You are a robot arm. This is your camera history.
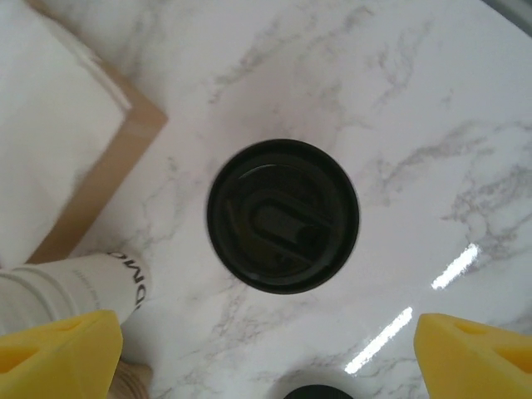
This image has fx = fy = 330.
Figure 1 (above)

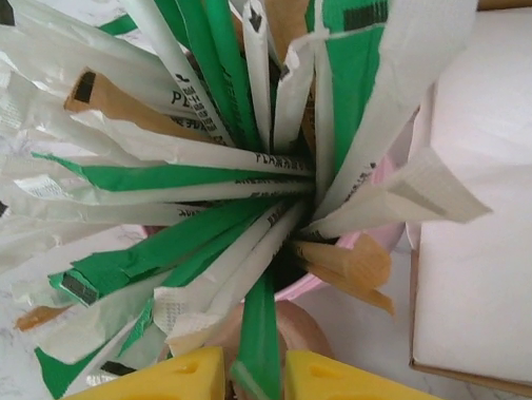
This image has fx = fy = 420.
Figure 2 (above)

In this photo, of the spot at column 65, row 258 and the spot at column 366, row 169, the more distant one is the spot at column 65, row 258.
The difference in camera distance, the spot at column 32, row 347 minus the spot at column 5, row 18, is 27.6 cm.
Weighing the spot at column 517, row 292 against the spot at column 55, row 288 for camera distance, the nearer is the spot at column 55, row 288.
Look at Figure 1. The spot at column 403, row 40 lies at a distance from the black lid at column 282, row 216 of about 19.9 cm.
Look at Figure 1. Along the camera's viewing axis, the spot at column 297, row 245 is 17.3 cm out.
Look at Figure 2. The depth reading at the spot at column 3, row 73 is 12.2 cm.
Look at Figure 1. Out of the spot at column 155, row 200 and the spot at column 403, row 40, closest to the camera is the spot at column 403, row 40.
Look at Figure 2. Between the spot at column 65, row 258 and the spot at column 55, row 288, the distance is 32.3 cm.
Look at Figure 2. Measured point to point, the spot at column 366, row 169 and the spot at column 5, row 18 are 10.9 cm apart.
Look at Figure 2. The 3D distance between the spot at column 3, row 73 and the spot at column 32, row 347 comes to 35.6 cm.
